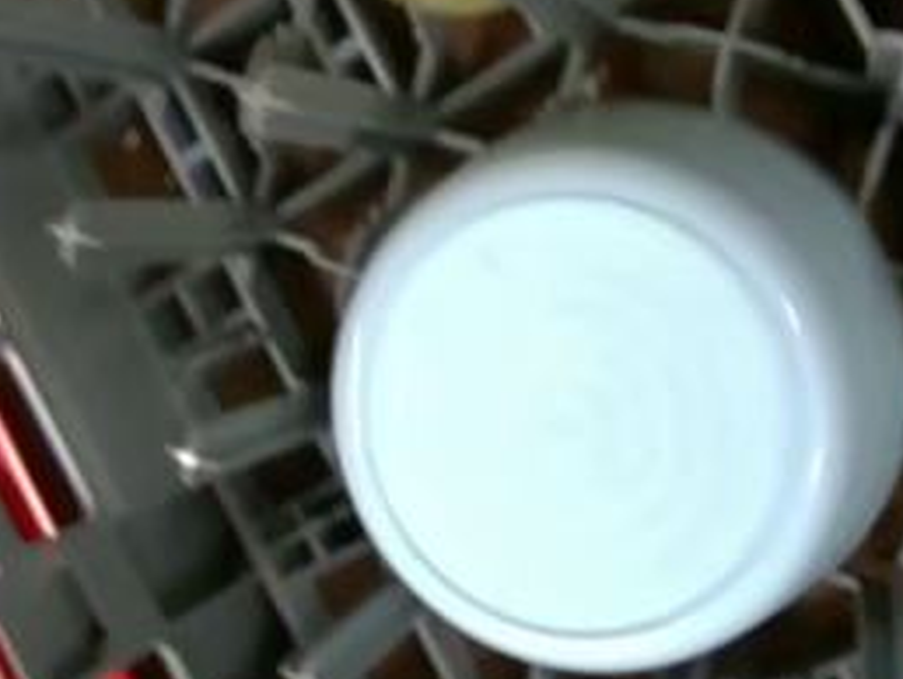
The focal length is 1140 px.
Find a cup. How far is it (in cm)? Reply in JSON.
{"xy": [621, 390], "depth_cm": 20.1}
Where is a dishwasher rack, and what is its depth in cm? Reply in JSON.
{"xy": [169, 110], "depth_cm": 31.1}
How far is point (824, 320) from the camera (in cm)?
19.2
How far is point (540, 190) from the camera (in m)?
0.199
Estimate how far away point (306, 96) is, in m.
0.257
